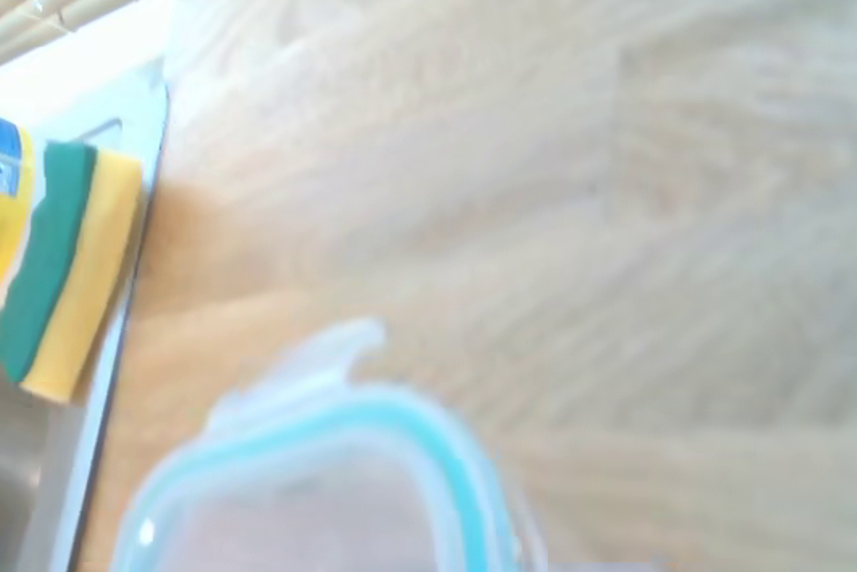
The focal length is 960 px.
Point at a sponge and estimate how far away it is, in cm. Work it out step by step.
Position in the image: (110, 213)
Edge pixels: (47, 396), (127, 158)
Apparent span = √((127 − 47)² + (396 − 158)²) = 251 px
Real span ≈ 10.8 cm
Distance from the camera = focal length × real span ÷ apparent span = 960 × 10.8 ÷ 251 = 41.3 cm
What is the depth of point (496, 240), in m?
0.284
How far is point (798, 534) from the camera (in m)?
0.201
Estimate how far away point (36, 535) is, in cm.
41.6
